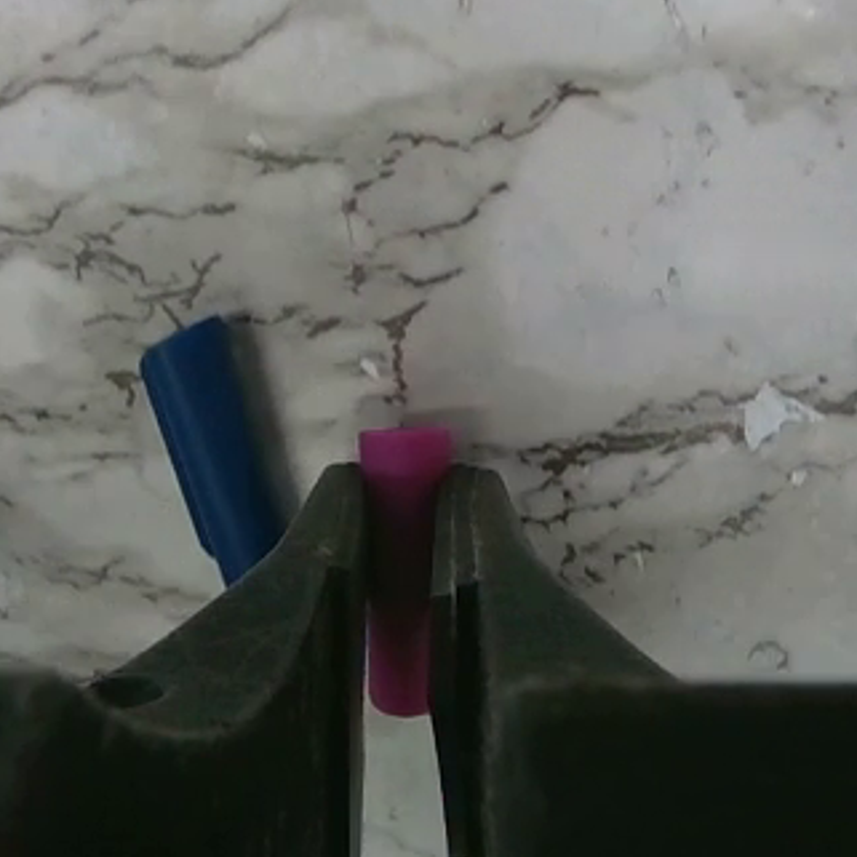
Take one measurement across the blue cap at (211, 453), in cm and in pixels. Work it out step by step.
Physical size ≈ 1.1 cm
Endpoints: (175, 467), (251, 440)
Size in the image = √((251 − 175)² + (467 − 440)²) = 81 px
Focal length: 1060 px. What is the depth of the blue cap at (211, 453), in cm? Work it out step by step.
Depth = focal length × physical size ÷ size in the image = 1060 × 1.1 ÷ 81 = 14.4 cm
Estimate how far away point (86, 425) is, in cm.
15.7
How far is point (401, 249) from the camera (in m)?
0.145
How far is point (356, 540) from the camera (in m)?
0.116
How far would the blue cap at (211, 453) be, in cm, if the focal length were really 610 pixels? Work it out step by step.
Depth = focal length × physical size ÷ size in the image = 610 × 1.1 ÷ 81 = 8.3 cm
